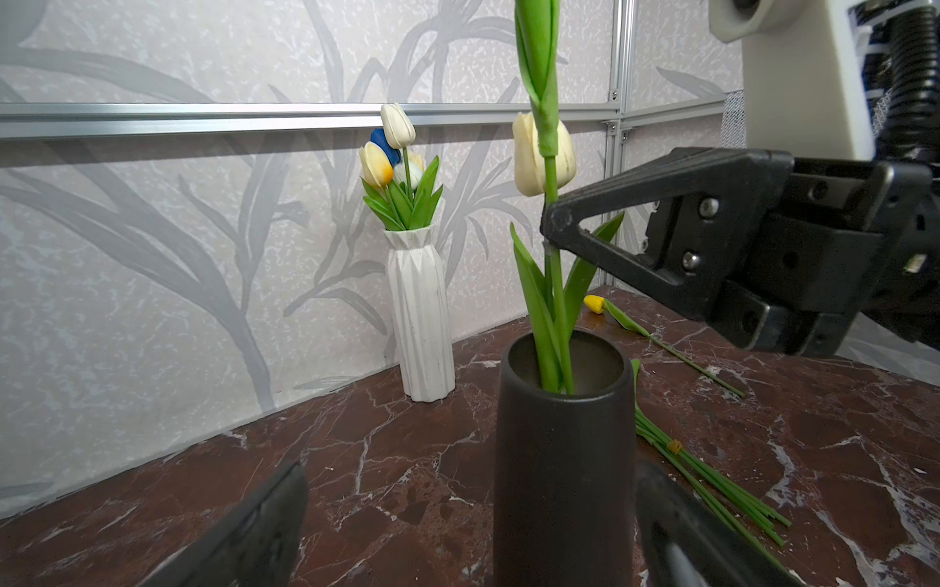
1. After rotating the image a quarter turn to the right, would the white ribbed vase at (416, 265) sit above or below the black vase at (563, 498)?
Above
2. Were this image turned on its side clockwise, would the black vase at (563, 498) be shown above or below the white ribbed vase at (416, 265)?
Below
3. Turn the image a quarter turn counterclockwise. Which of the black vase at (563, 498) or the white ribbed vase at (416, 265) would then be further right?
The black vase
